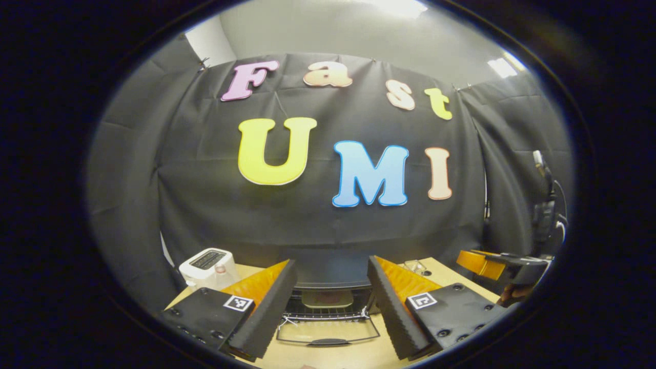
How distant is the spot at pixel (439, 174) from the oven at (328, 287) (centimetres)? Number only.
80.0
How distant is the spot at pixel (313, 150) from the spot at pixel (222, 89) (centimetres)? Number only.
72.7
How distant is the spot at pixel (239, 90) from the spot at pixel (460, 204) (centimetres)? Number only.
149.1
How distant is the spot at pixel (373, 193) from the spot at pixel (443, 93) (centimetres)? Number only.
98.1
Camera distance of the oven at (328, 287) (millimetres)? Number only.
324
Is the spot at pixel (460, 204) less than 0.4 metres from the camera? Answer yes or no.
No
